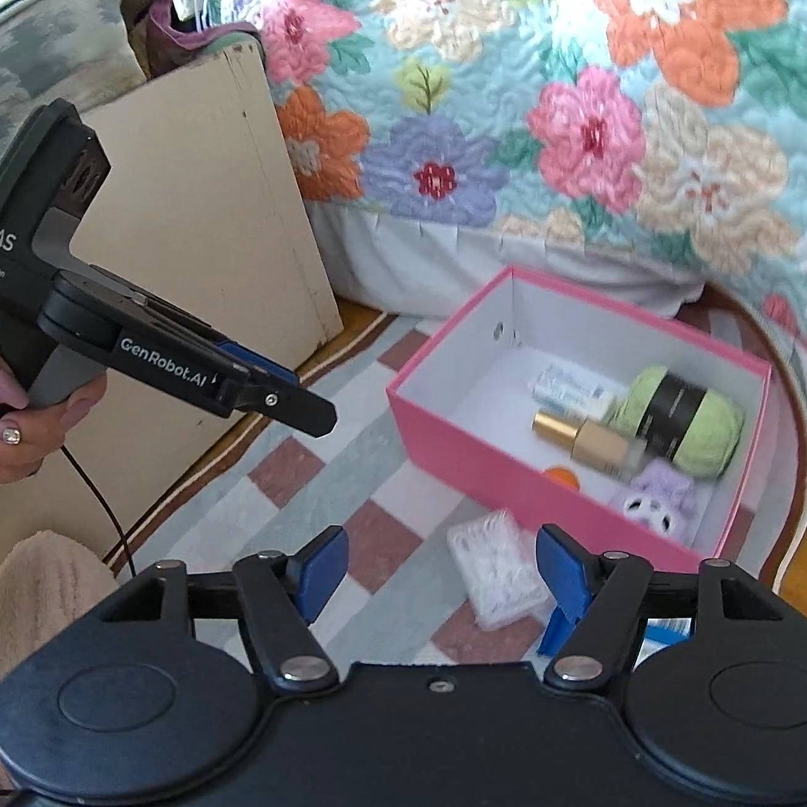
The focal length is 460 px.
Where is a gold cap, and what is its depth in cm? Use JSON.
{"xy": [557, 429], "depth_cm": 43.0}
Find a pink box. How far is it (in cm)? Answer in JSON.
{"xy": [464, 407], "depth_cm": 49.1}
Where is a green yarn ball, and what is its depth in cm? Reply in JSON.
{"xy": [706, 449], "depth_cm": 35.6}
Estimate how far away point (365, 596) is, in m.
0.382
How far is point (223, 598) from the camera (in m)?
0.083
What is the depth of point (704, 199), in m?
0.296
